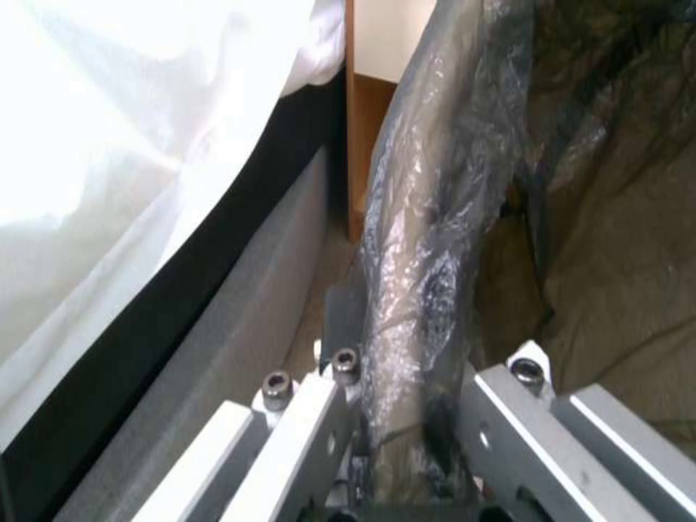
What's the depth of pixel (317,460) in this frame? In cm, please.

8.3 cm.

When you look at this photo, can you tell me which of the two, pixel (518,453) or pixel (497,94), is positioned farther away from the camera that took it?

Pixel (497,94).

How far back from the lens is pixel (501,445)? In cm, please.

8.3 cm.

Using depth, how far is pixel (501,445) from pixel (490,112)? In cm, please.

7.4 cm.

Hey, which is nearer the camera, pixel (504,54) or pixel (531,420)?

Pixel (531,420).

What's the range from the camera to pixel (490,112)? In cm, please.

11.1 cm.

